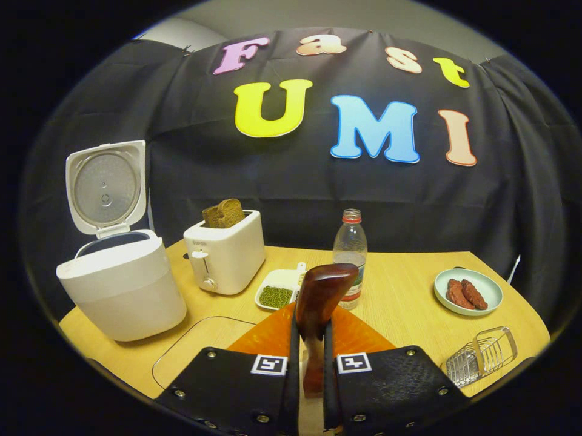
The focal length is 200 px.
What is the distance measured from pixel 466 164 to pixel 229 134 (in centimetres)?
96.8

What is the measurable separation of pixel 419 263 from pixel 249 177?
26.62 inches

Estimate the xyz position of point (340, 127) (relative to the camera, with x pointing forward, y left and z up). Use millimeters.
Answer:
(616, -171, 373)

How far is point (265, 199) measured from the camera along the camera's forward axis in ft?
2.37

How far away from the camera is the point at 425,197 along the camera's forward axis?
596 mm

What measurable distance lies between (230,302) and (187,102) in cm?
92.9

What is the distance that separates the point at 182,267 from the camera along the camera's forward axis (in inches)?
19.77

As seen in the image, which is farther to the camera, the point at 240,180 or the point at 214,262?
the point at 240,180

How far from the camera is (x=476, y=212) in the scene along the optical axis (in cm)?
53.4

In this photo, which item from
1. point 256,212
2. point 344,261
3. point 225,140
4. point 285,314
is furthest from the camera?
point 225,140

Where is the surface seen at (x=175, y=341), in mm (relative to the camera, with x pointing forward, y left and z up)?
(234, 216, -247)

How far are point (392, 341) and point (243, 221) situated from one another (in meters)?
0.42

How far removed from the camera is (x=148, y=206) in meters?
0.80

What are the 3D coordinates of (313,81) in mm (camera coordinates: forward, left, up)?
(586, -70, 614)

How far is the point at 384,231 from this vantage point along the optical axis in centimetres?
66.3

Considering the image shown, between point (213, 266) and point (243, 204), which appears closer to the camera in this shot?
point (213, 266)

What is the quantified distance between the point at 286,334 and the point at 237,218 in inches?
15.15

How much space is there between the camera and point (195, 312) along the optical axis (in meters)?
0.32

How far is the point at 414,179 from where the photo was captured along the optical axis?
1.950 ft

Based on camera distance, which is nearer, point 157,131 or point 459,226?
point 459,226

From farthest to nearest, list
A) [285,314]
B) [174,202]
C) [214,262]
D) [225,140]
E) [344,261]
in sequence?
[174,202] → [225,140] → [214,262] → [344,261] → [285,314]

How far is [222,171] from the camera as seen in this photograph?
2.359 ft

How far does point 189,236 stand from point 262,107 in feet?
2.01
